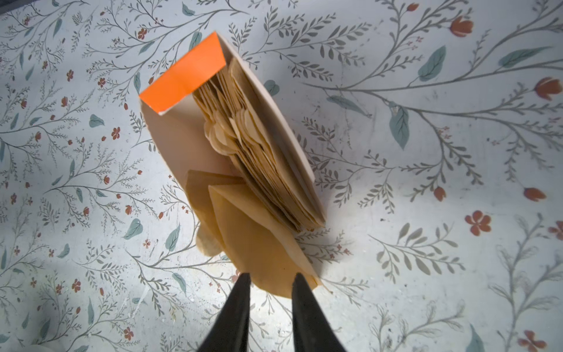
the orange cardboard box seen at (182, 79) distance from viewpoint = 0.104 m.
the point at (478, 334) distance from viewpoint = 0.146 m.
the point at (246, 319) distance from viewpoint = 0.075 m.
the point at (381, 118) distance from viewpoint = 0.177 m.
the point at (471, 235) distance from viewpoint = 0.152 m.
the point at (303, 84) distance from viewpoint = 0.200 m.
